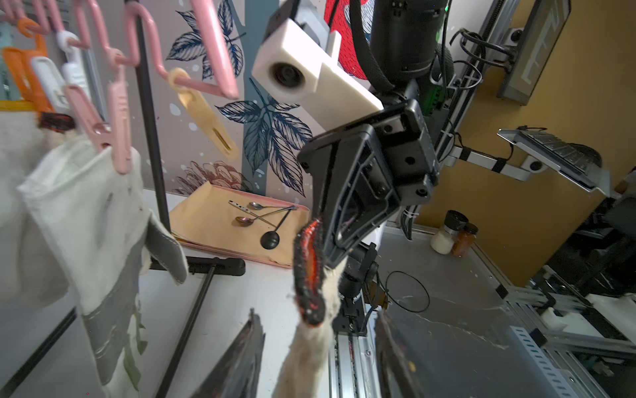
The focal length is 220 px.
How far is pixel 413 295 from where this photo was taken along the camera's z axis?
57.2cm

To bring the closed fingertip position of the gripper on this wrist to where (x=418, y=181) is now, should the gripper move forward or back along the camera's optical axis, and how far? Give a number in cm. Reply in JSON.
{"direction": "forward", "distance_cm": 7.0}

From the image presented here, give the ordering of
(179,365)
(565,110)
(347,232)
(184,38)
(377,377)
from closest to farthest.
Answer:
1. (347,232)
2. (179,365)
3. (377,377)
4. (184,38)
5. (565,110)

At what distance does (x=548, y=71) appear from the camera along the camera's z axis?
61.5cm

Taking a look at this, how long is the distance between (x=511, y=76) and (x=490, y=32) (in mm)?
163

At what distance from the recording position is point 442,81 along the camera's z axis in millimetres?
231

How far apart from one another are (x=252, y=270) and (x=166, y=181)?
0.48 metres

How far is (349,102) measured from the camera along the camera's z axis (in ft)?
0.52

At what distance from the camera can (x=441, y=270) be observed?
0.67 metres

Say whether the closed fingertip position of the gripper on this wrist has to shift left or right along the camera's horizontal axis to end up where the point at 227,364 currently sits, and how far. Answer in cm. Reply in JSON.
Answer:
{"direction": "left", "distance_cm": 2.7}

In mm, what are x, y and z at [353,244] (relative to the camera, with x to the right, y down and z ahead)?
(25, 32, 153)

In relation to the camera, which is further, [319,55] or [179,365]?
[179,365]

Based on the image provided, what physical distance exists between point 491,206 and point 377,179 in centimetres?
92.2

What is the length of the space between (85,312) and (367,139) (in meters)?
0.23

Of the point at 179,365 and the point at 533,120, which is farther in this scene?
the point at 533,120

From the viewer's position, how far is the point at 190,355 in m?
0.37

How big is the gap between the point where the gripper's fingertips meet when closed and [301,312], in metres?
0.007

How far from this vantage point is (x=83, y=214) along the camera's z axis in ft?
0.50

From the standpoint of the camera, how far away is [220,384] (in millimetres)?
61

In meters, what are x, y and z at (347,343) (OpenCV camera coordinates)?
(0.061, 0.274, 0.439)

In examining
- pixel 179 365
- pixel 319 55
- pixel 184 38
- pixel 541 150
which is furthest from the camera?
pixel 184 38

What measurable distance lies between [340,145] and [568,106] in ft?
2.95

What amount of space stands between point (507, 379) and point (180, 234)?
30.23 inches

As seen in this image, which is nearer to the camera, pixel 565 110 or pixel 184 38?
pixel 184 38

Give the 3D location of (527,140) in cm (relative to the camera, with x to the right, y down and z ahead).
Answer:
(43.1, -10.2, 45.5)

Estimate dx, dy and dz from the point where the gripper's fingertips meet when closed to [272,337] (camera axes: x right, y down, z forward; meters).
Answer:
(-0.084, 0.201, 0.325)

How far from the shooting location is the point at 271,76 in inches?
5.43
